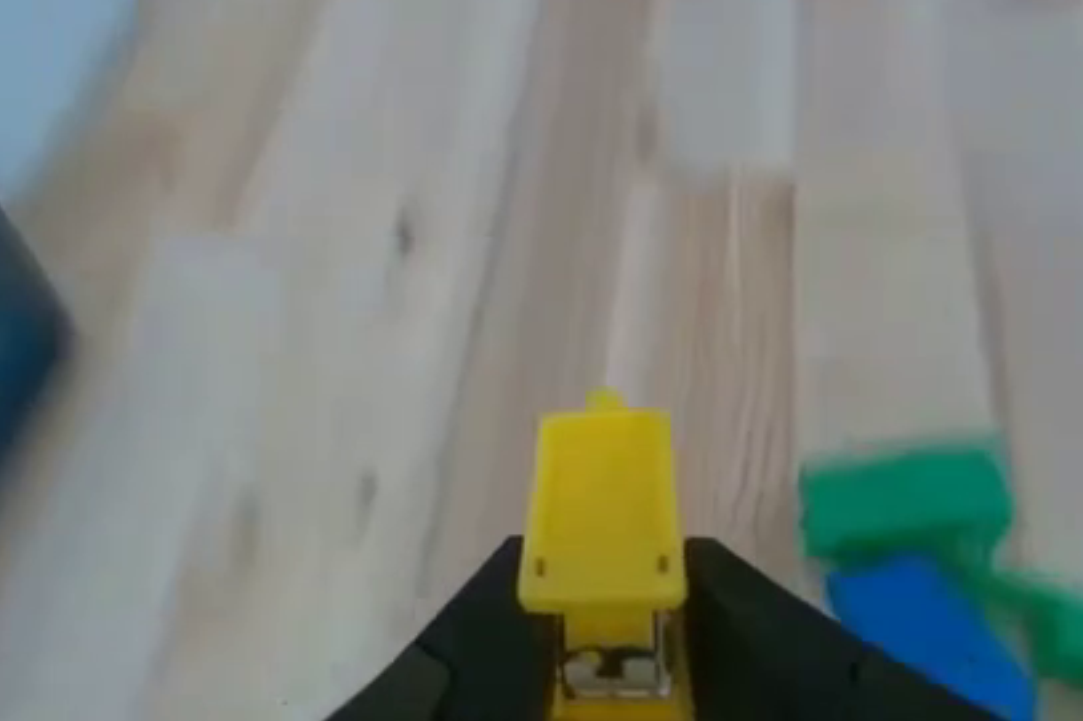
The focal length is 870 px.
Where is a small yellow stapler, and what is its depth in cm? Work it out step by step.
Location: (605, 557)
Endpoints: (519, 567), (683, 560)
Apparent span = √((683 − 519)² + (567 − 560)²) = 164 px
Actual span ≈ 1.7 cm
Depth = focal length × actual span / apparent span = 870 × 1.7 / 164 = 9.0 cm
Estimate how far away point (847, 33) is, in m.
0.255
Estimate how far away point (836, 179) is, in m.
0.227
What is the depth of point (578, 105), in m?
0.250
